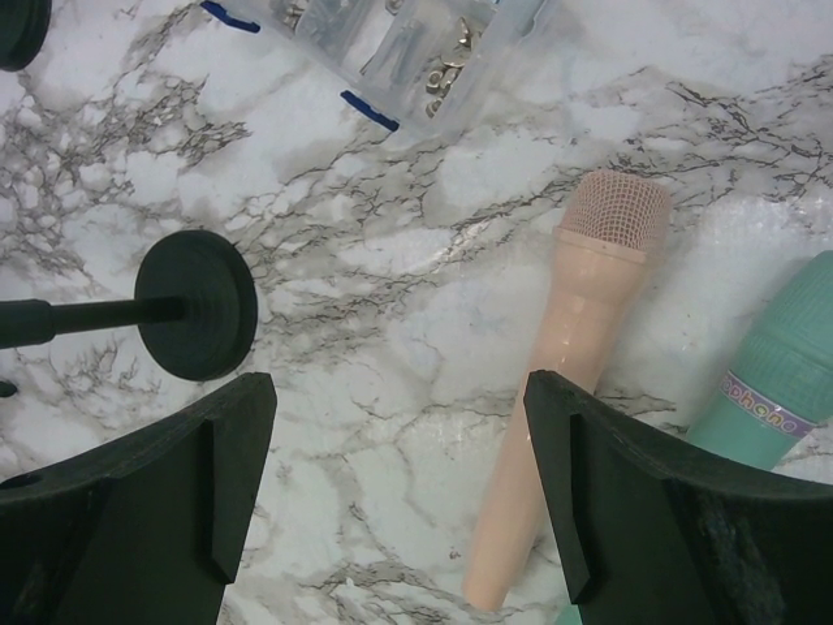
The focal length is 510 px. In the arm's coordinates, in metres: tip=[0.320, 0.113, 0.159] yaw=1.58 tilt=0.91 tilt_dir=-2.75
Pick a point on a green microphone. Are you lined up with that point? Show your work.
Green microphone: at (773, 396)
Where the gripper would land if lowered vertically: (521, 340)
Error right in the picture ≈ 0.112 m
Error up in the picture ≈ -0.016 m
Picture right, in the arm's axes = (cos(yaw), sin(yaw)) = (cos(1.58), sin(1.58)) = (-0.009, 1.000)
Picture up, in the arm's axes = (-sin(yaw), cos(yaw)) = (-1.000, -0.009)
Move = error right × picture right + error up × picture up = 0.112 × (-0.009, 1.000) + (-0.016) × (-1.000, -0.009) = (0.015, 0.112) m
Target = tip + move = (0.320, 0.113) + (0.015, 0.112) = (0.335, 0.225) m
Length of the move = √(0.015² + 0.112²) = 0.113 m
Lined up (within 0.02 m)? 0.113 ≥ 0.02, so no
